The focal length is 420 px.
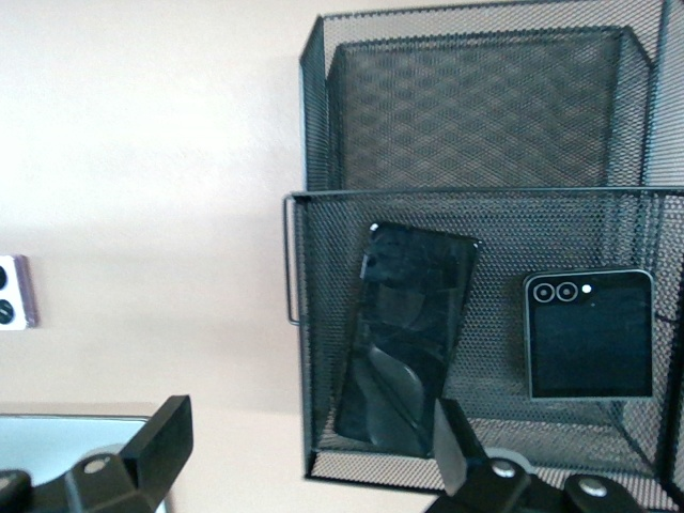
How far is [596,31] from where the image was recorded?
0.343 m

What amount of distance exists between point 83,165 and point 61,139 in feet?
0.119

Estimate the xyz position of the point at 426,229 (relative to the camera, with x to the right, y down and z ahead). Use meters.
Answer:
(0.053, -0.019, 0.267)

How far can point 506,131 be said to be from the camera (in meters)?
0.369

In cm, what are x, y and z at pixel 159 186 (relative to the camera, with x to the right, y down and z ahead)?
(-19.3, -7.5, 43.0)

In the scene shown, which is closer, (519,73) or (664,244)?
(664,244)

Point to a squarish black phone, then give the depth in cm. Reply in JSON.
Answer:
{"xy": [589, 335], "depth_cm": 25.1}

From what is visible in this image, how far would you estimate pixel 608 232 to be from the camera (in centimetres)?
35.9

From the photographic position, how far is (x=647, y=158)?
302 mm

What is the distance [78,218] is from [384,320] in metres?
0.372

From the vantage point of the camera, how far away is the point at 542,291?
253mm

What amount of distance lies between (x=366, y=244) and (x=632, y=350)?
0.175 m

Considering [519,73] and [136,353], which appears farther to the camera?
[136,353]

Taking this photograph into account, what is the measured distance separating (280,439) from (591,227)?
15.10 inches

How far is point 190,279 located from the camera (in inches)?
17.42

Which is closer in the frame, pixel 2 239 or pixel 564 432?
pixel 564 432

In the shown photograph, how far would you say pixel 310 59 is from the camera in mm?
280

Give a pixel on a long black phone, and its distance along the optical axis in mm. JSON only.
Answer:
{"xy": [406, 337], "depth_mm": 279}

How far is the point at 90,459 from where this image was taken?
10.9 cm
